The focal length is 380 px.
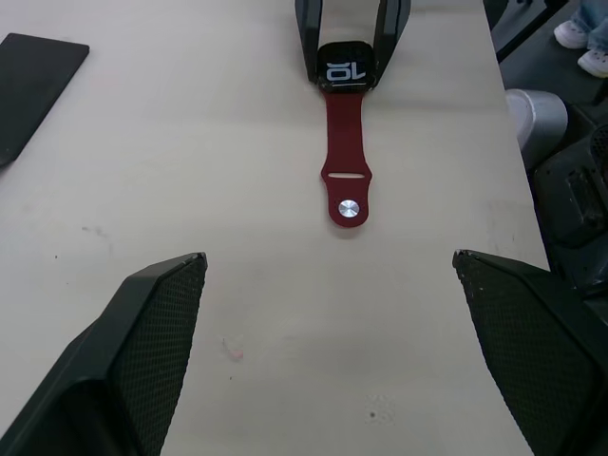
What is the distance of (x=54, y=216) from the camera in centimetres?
20.0

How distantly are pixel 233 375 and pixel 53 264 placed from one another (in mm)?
112

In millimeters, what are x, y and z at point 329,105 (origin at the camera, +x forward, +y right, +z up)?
(235, 16, 77)

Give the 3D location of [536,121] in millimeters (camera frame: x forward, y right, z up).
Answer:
(389, 246, 113)

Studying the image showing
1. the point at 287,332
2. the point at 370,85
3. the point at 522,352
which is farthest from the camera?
the point at 370,85

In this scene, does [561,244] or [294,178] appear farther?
[561,244]

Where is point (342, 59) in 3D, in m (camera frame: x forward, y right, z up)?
(0.240, 0.025, 0.109)

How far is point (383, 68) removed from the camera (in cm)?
23.5

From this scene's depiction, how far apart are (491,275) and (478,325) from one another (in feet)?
0.045

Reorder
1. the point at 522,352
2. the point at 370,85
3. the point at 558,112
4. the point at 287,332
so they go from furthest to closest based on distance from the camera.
the point at 558,112 > the point at 370,85 > the point at 287,332 > the point at 522,352

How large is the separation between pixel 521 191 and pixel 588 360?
0.541ft

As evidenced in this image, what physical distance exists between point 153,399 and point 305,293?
0.107 metres

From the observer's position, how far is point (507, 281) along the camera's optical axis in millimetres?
80

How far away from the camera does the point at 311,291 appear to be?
172mm

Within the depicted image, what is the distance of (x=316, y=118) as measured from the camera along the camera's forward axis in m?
0.223

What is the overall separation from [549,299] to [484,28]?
0.894 feet

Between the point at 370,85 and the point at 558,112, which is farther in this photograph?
the point at 558,112

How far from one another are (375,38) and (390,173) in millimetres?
93

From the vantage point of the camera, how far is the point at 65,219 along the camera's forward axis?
0.199 metres

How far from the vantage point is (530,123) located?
0.391m

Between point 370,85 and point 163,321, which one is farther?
point 370,85

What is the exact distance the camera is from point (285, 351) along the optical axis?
15.8cm

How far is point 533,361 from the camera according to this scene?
2.74 inches
